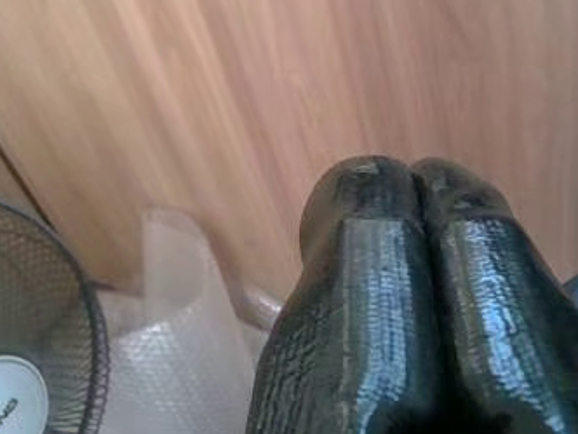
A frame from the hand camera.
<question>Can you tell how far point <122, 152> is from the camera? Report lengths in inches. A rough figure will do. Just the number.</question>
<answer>35</answer>
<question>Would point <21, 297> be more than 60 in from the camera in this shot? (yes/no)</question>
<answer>No.</answer>
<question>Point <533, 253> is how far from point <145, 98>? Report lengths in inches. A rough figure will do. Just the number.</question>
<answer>30</answer>
